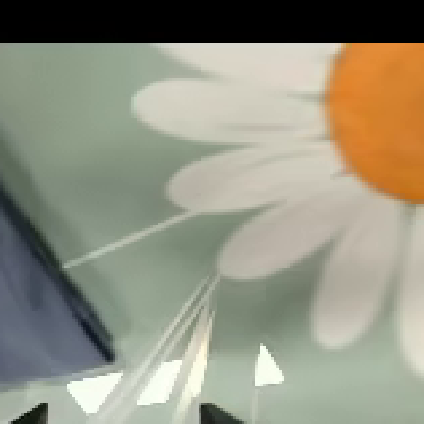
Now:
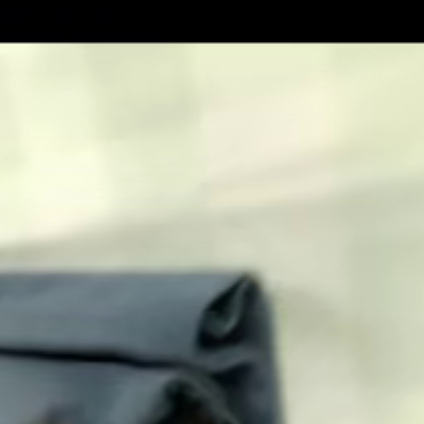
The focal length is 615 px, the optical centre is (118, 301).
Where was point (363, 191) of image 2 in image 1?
out of view
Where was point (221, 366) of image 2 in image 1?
out of view
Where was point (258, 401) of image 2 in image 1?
out of view
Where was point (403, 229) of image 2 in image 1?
out of view
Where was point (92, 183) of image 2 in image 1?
out of view
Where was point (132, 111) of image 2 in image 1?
out of view
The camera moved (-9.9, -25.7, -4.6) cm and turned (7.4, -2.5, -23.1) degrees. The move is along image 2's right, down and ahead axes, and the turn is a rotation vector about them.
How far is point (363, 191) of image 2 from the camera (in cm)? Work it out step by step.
Same point in image 1: out of view, so can't triangulate
Depth ≈ 15.8 cm
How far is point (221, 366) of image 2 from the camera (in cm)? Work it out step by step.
Same point in image 1: out of view, so can't triangulate
Depth ≈ 19.7 cm
